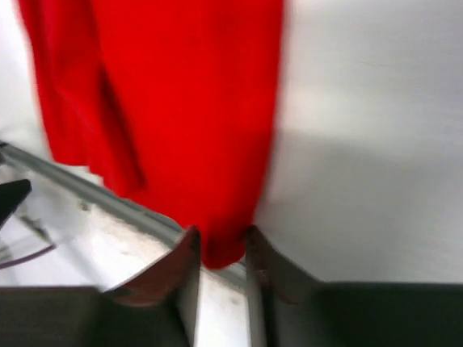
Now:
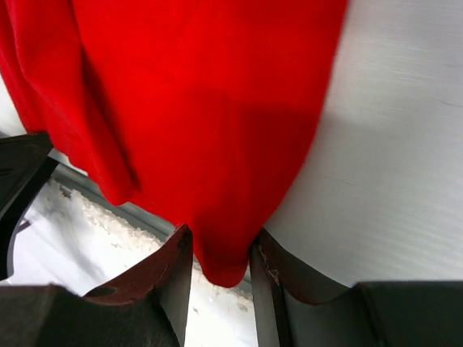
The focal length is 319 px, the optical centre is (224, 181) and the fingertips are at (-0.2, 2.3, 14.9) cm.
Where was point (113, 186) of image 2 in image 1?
[121, 181]
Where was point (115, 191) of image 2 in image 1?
[123, 185]
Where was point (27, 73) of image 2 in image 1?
[56, 80]
